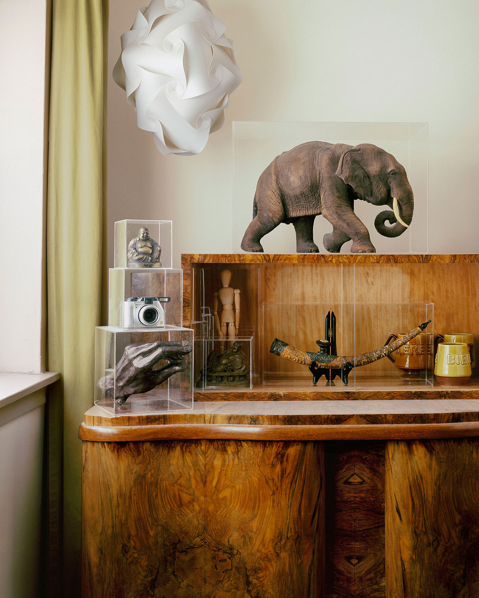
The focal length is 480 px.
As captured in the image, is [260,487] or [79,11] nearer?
[260,487]

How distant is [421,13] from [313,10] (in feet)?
1.17

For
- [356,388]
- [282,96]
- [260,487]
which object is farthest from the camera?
[282,96]

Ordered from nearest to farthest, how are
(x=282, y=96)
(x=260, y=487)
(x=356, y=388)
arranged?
(x=260, y=487) < (x=356, y=388) < (x=282, y=96)

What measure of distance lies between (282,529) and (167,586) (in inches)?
11.1

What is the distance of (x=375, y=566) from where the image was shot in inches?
43.0

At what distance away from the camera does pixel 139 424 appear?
3.49 feet

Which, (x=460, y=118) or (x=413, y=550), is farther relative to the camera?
(x=460, y=118)

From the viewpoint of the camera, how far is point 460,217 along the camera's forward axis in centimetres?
159

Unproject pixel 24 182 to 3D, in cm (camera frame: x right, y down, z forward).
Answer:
(-57, -31, 127)

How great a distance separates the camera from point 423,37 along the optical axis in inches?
62.6

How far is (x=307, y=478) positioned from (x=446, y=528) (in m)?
0.33

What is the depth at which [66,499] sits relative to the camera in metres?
1.30

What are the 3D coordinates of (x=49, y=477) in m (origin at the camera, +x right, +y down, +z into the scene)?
(-0.51, 0.48, 1.29)

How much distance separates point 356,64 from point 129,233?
100 centimetres

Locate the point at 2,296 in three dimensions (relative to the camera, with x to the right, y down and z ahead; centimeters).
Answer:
(-62, -1, 127)

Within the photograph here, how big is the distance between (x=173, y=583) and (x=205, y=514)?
17 centimetres

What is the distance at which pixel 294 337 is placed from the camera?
4.53 feet

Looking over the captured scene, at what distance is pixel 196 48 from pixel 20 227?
658mm

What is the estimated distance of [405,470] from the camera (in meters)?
1.07

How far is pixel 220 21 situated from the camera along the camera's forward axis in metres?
1.42

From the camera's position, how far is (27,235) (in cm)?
127
